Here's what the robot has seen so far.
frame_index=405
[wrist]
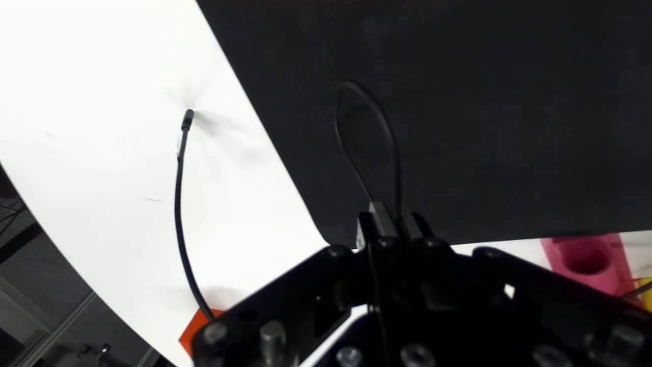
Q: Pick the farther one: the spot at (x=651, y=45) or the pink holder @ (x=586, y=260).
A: Farther: the pink holder @ (x=586, y=260)
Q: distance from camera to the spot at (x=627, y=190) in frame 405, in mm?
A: The depth is 227 mm.
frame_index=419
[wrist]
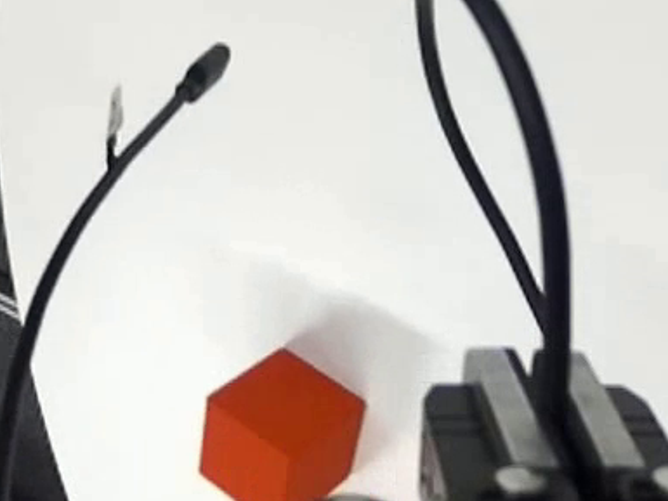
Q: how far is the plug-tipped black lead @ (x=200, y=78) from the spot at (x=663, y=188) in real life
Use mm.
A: About 217 mm, straight-line.
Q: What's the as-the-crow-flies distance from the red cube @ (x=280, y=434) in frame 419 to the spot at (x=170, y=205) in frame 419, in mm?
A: Roughly 127 mm in a straight line.
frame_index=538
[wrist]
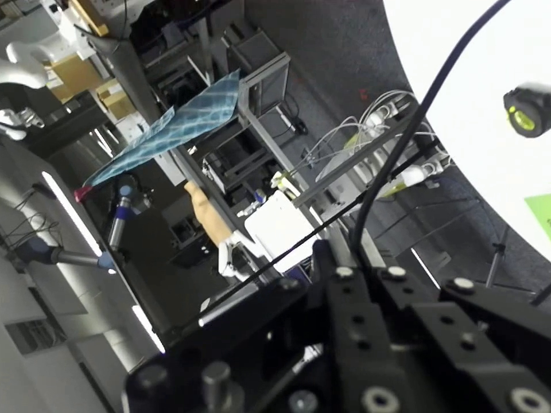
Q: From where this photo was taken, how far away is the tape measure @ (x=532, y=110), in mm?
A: The depth is 680 mm.
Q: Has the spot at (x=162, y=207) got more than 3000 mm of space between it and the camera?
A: Yes
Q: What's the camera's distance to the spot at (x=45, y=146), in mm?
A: The camera is 5643 mm from the spot at (x=45, y=146).
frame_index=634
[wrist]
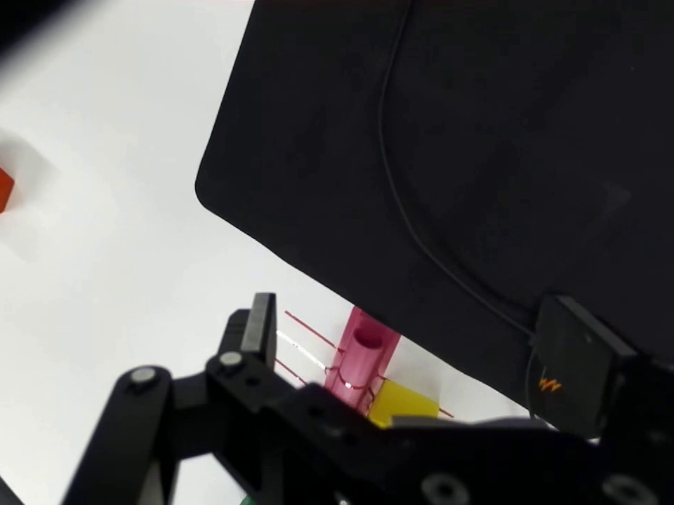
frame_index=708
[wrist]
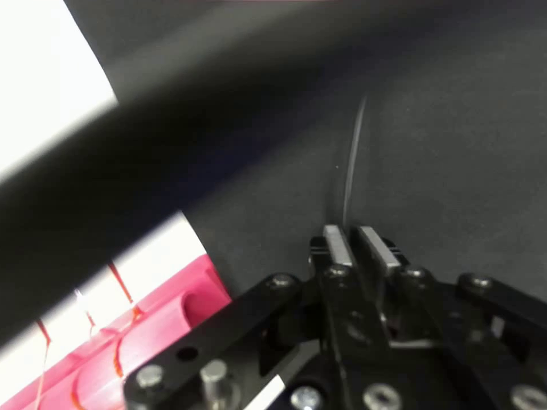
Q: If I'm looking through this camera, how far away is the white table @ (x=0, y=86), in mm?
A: Roughly 203 mm.
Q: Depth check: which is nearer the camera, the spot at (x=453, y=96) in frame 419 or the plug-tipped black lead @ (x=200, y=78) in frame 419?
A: The spot at (x=453, y=96) in frame 419.
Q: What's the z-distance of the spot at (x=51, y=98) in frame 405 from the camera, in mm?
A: 331 mm, roughly.
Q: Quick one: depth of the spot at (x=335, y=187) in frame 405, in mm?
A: 292 mm.
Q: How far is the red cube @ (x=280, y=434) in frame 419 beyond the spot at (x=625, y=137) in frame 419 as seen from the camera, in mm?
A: Roughly 126 mm farther from the camera.
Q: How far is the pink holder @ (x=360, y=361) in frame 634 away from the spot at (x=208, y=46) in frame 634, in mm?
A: It comes to 264 mm.
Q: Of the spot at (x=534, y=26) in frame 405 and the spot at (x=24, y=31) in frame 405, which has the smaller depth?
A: the spot at (x=534, y=26) in frame 405
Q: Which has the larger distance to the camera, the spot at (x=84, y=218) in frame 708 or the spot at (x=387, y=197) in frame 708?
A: The spot at (x=84, y=218) in frame 708 is the farther one.
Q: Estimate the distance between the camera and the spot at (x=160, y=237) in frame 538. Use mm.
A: 5783 mm, roughly.
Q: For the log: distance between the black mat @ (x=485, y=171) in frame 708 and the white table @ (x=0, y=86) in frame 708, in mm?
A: It's about 226 mm.
